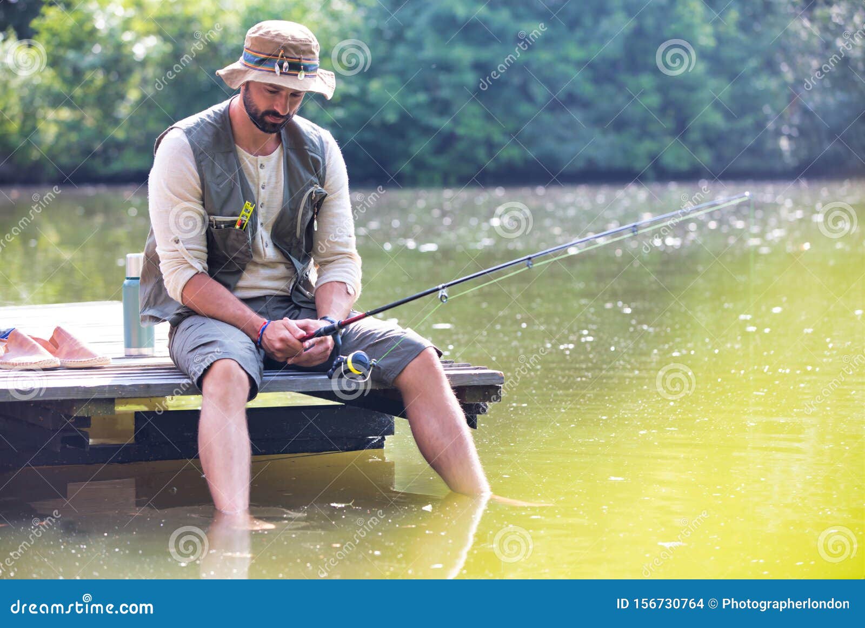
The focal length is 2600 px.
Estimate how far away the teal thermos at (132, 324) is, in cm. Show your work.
Edge pixels: (135, 252), (140, 356)
Real size parallel to the image plane ≈ 37.0 cm
Size in pixels = √((140 - 135)² + (356 - 252)²) = 104 px
Distance = focal length · real size / size in pixels = 2600 · 37.0 / 104 = 925.0 cm
